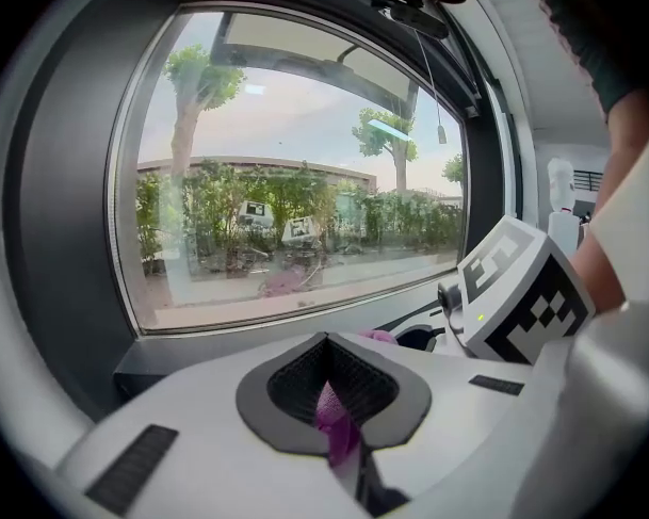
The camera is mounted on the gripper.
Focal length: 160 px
What's the depth of point x=346, y=179 in this frame?
[A] 10.1 inches
[B] 20.9 inches
Answer:
A
Estimate the distance from the camera to point x=304, y=234.
[A] 9.7 inches
[B] 4.5 inches
Answer:
A
distance from camera to point x=179, y=308?
[A] 15.3 inches
[B] 72.6 inches
[C] 7.0 inches
[D] 33.3 inches
Answer:
C
What's the 3D distance point x=346, y=179 to point x=328, y=276?
[A] 10.7 inches
[B] 6.7 inches
Answer:
B
